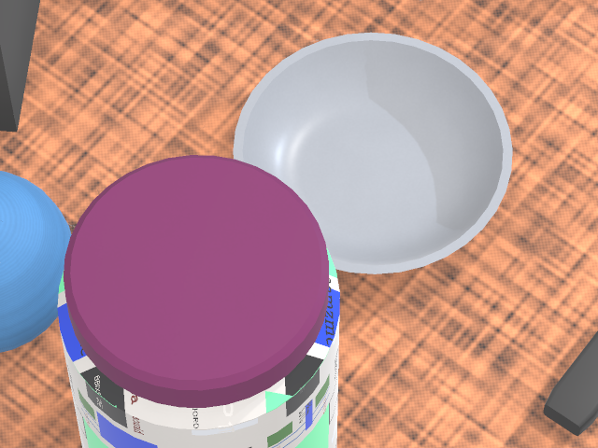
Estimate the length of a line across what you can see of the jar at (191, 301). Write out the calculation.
Real span ≈ 7.6 cm
Edge pixels: (58, 301), (339, 301)
Span in pixels = 339 - 58 = 281 px
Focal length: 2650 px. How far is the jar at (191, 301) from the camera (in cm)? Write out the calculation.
Depth = focal length * real span / span in pixels = 2650 * 7.6 / 281 = 71.7 cm
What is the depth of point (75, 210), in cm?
84.5
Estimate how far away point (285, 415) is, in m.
0.715
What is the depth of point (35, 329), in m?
0.794
